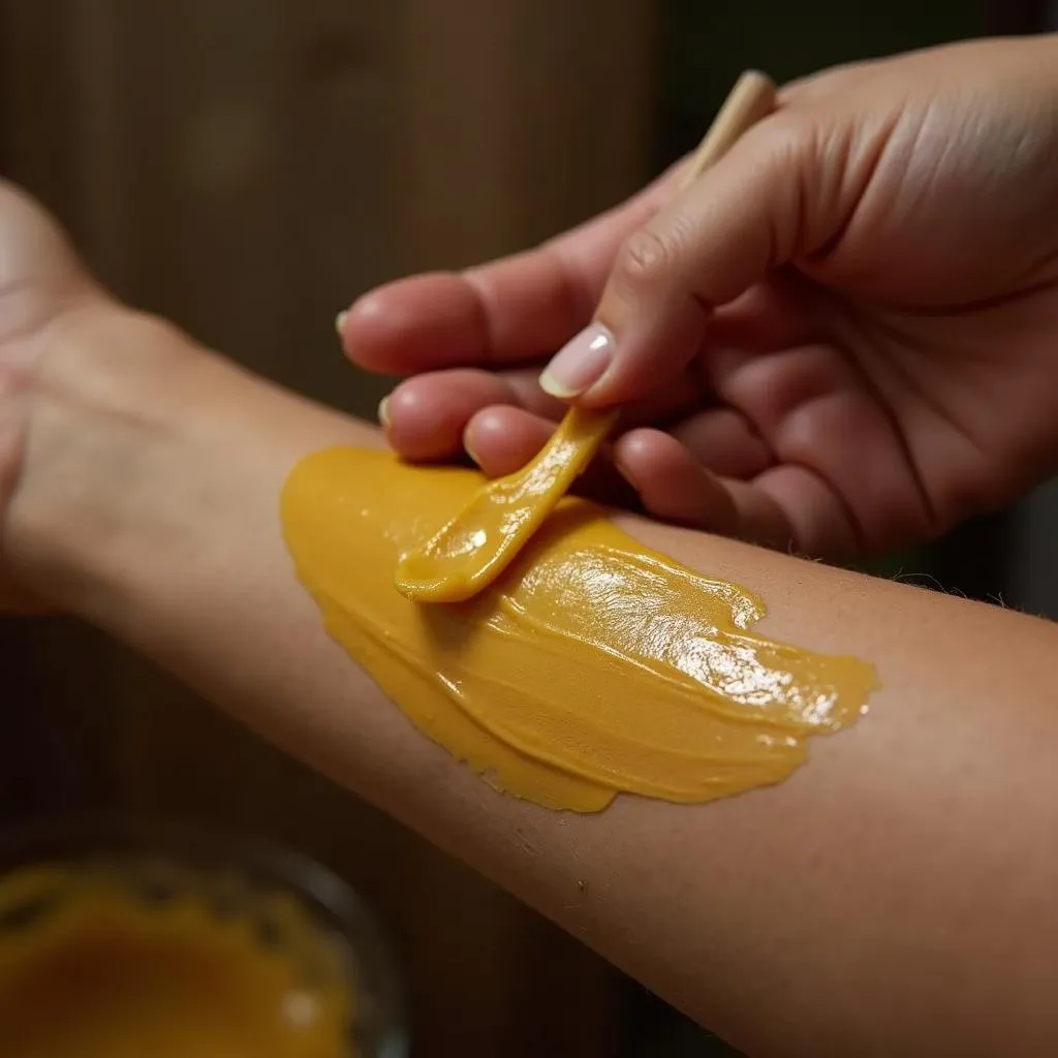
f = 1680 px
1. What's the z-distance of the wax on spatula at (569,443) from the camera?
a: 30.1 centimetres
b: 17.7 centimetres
a: 30.1 centimetres
